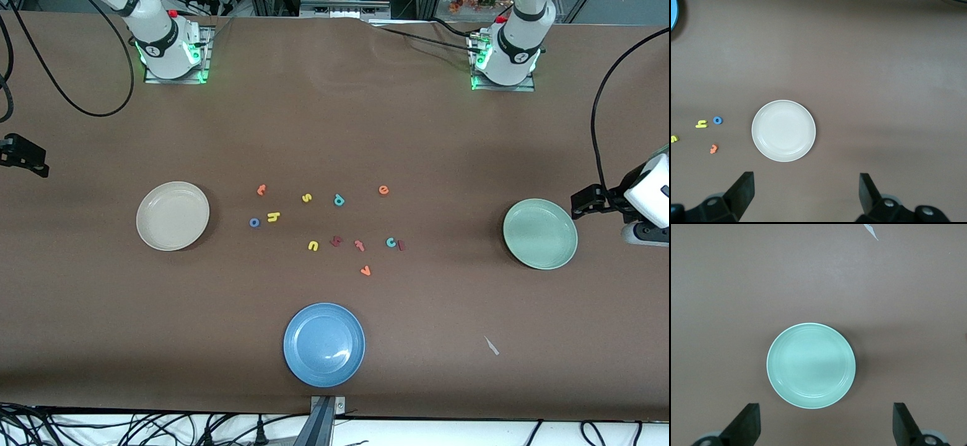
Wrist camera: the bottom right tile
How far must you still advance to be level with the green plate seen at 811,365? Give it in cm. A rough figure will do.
35
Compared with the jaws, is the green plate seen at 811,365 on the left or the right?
left
